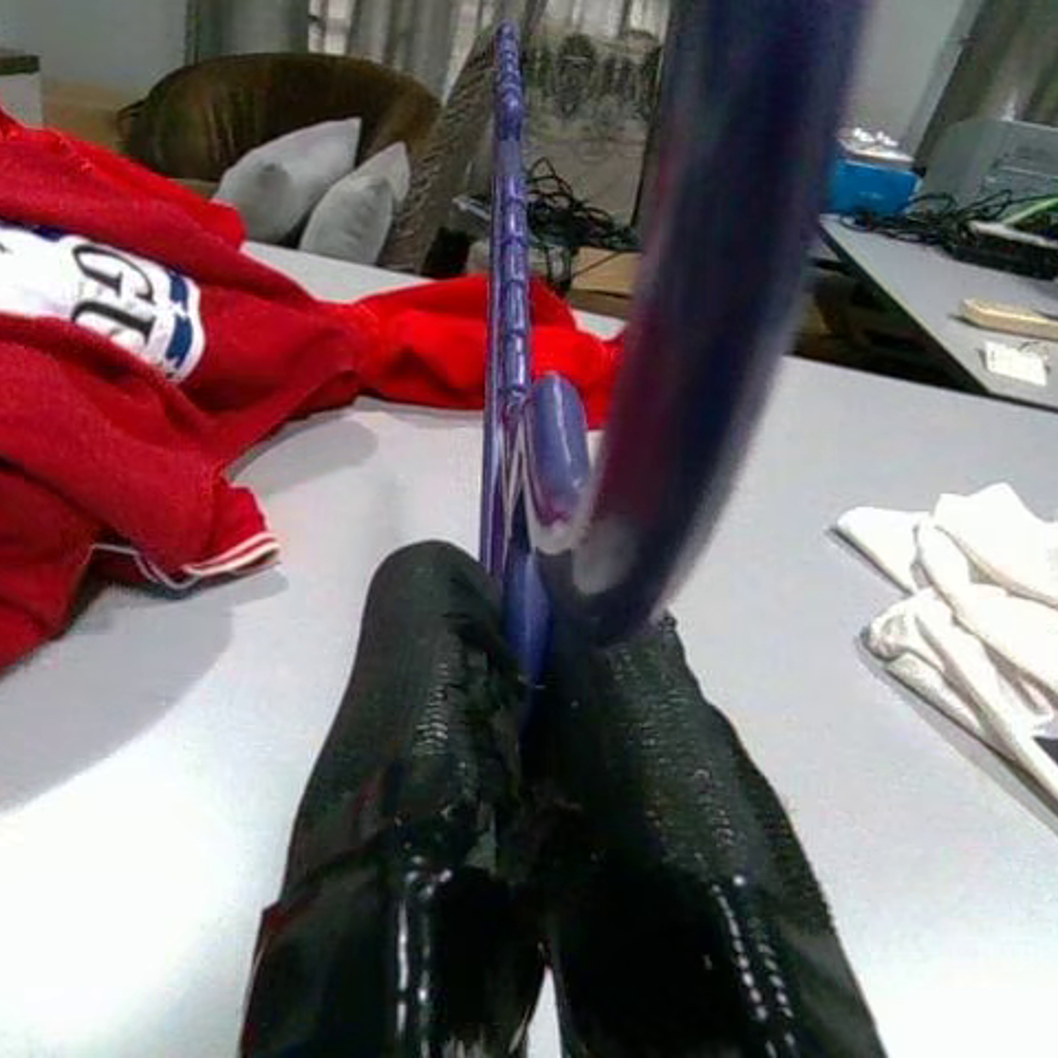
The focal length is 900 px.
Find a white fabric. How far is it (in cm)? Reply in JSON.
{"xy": [351, 221], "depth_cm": 135.7}
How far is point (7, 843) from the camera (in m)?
0.245
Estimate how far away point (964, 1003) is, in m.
0.254
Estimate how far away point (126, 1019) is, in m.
0.211
